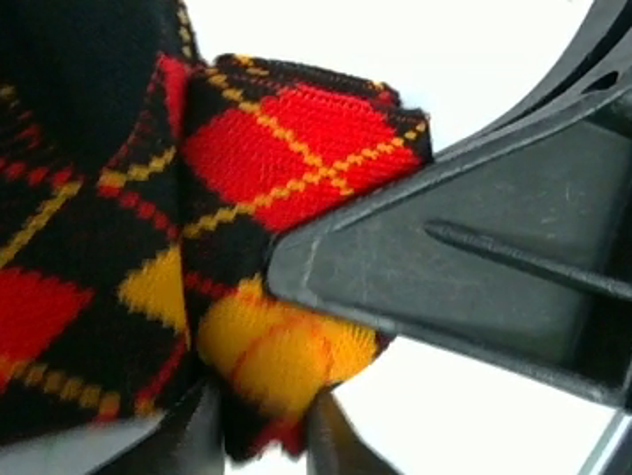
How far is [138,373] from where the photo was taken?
136 millimetres

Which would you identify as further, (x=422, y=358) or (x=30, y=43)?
(x=422, y=358)

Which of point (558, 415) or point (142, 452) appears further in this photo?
point (558, 415)

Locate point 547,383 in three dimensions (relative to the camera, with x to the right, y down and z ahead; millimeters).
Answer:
(50, 31, 147)

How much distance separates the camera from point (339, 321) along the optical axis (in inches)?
5.67

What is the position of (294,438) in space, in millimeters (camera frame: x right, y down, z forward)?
(-4, 42, 141)

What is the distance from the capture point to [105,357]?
0.435 ft

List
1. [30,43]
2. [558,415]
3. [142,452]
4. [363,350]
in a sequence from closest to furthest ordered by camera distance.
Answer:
[142,452], [30,43], [363,350], [558,415]

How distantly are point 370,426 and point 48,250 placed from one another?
0.07 meters

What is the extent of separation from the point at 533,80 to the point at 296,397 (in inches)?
7.65

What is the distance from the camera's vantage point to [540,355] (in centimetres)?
15.4

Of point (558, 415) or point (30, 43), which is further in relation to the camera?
point (558, 415)

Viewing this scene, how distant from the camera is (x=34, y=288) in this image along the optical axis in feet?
0.41

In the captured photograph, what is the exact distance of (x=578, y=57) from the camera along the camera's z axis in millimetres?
181

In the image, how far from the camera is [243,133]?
5.34 inches

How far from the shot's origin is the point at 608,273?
15.5 cm

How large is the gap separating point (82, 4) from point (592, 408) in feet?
1.12

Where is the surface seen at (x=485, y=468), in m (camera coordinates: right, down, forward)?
(0.072, 0.098, 0.286)

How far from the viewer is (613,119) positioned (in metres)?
0.15

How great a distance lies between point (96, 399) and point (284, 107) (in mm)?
68

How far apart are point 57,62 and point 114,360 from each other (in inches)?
2.19

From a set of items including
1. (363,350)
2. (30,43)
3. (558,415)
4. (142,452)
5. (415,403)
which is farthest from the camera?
(558,415)

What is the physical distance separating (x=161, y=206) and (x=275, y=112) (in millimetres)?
28
